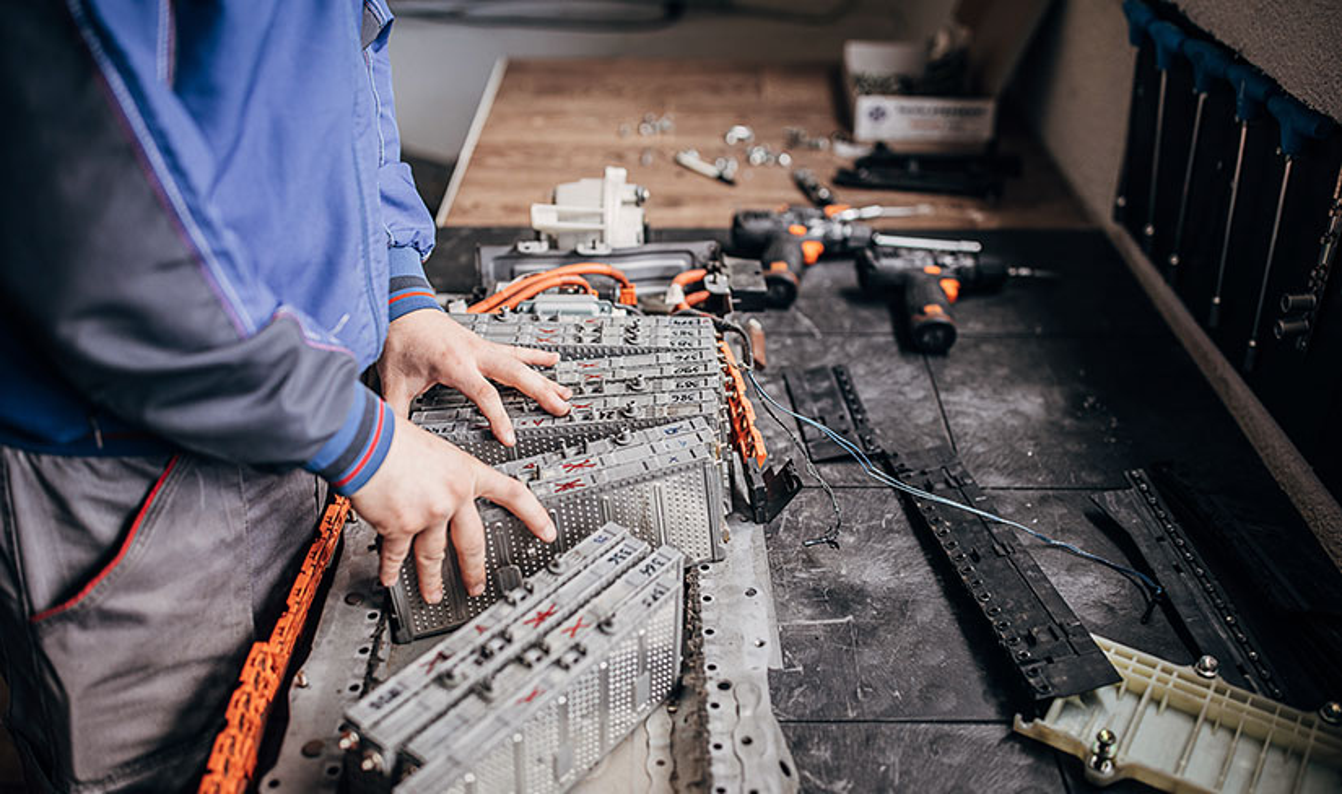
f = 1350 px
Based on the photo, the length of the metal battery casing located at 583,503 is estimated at 27 centimetres.
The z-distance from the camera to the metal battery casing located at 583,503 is 98 centimetres.
